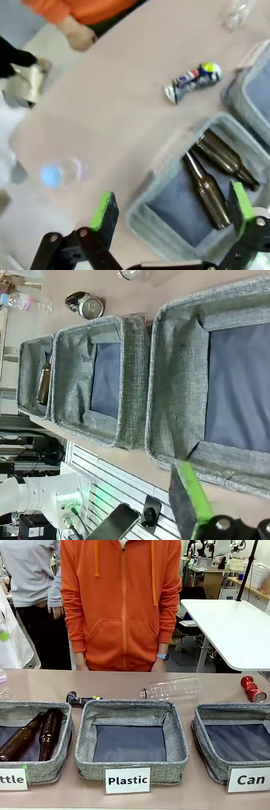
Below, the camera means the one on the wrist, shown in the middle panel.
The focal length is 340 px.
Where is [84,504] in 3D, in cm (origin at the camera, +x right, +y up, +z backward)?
(-15.5, -32.3, -105.8)

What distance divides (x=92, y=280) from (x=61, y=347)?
206mm

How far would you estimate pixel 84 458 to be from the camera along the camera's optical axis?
1111 millimetres

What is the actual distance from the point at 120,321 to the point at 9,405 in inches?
83.25

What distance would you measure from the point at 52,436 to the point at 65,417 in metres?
1.91

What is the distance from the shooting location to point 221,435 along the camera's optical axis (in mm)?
470

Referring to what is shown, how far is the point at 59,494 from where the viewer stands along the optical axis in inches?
41.01

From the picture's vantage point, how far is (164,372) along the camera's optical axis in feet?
1.64

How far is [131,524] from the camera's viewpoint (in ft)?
2.42

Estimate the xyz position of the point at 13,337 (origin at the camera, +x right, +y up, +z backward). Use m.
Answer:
(-0.866, 0.489, -2.306)

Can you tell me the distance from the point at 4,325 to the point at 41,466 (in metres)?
1.11

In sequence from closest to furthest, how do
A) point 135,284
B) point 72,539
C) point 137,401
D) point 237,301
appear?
1. point 237,301
2. point 137,401
3. point 135,284
4. point 72,539

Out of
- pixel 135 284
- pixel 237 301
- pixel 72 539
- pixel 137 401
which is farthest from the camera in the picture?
pixel 72 539

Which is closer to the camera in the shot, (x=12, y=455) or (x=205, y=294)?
(x=205, y=294)

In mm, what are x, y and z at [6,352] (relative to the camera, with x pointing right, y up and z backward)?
(-912, 375, -2282)

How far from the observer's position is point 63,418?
2.558ft

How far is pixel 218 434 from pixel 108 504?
1.912 ft

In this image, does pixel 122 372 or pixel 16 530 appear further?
pixel 16 530

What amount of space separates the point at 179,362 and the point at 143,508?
18.12 inches

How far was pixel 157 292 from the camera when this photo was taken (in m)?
0.61

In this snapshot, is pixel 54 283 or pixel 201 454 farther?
pixel 54 283

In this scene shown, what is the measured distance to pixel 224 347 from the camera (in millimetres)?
470

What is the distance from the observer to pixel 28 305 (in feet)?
3.36
